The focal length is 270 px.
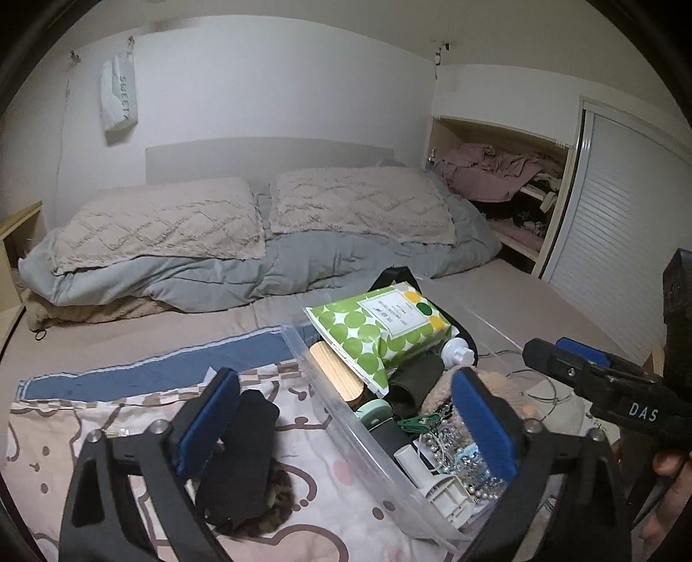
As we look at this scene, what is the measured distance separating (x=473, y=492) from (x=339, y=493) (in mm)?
200

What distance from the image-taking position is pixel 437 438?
24.8 cm

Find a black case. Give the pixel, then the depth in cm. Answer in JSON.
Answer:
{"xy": [242, 454], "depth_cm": 30.0}

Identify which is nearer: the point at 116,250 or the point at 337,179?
the point at 116,250

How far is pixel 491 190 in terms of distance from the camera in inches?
40.19

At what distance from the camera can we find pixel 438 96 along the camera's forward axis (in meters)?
1.09

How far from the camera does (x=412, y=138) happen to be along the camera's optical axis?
4.041ft

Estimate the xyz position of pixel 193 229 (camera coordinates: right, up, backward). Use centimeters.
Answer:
(-39.3, 17.4, -60.3)

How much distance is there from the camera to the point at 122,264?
0.50 metres

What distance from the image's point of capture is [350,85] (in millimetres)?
929

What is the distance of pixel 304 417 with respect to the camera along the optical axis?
428mm

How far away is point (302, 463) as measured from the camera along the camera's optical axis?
13.64 inches

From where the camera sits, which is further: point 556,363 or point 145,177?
point 145,177

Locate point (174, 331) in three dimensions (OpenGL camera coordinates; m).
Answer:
(-0.411, -0.087, -0.551)

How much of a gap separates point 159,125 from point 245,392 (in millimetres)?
1004

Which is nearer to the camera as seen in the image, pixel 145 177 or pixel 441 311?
pixel 441 311

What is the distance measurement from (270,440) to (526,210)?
1.40 m

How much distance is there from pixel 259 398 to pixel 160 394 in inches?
7.85
